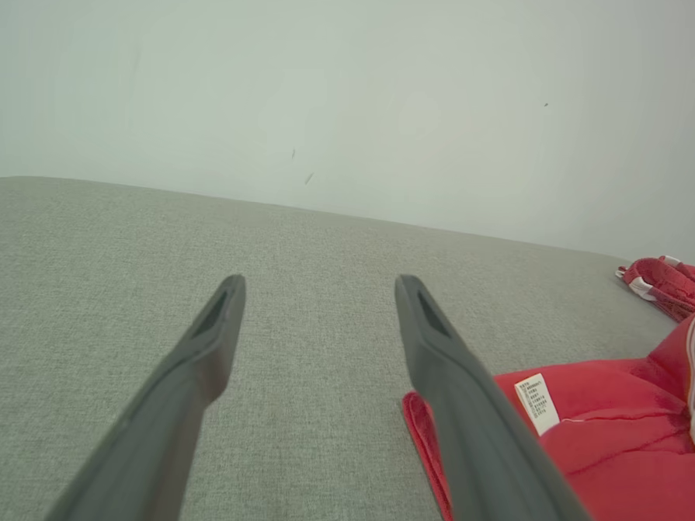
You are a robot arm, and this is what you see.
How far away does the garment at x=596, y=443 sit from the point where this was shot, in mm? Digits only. 249
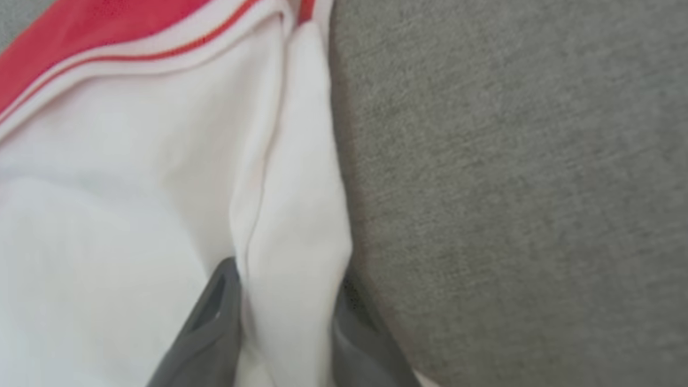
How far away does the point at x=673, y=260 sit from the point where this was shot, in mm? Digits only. 80
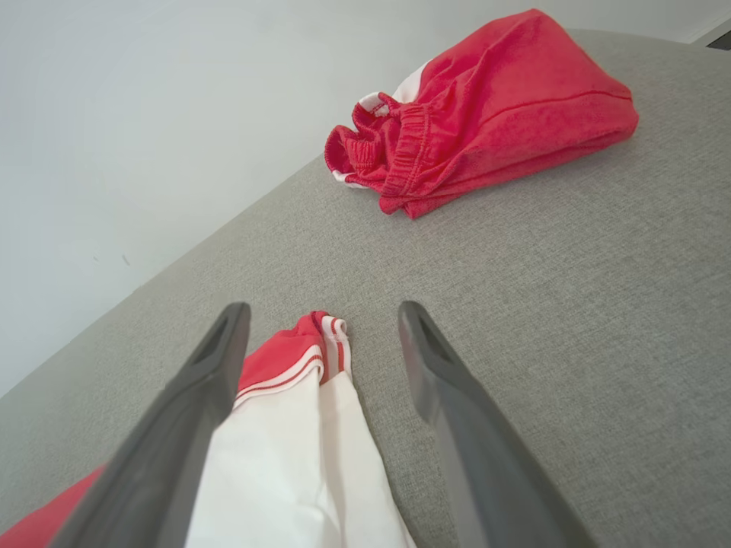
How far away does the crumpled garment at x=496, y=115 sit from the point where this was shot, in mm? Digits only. 216
